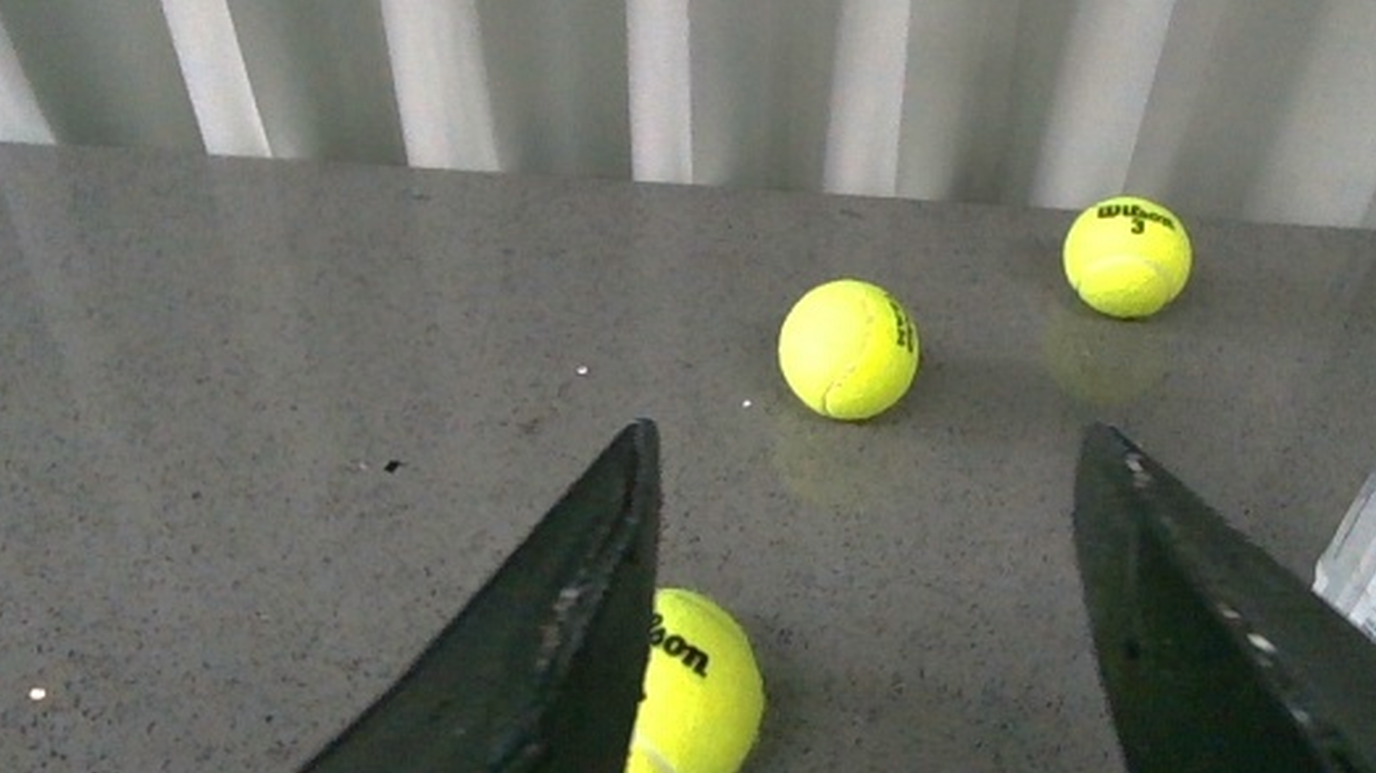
Input: Should a gripper that must stay clear of the yellow ball located at (1124, 243) avoid moving right from the tennis ball located at (703, 700), as seen by the camera?
Output: yes
Input: To move the view from the yellow ball located at (1124, 243) over to the tennis ball located at (703, 700), should the camera pan left or right?
Output: left
Input: In a nearest-first ordering of the yellow ball located at (1124, 243) and the tennis ball located at (703, 700) by distance from the camera, would placing the tennis ball located at (703, 700) first be correct or wrong?
Output: correct
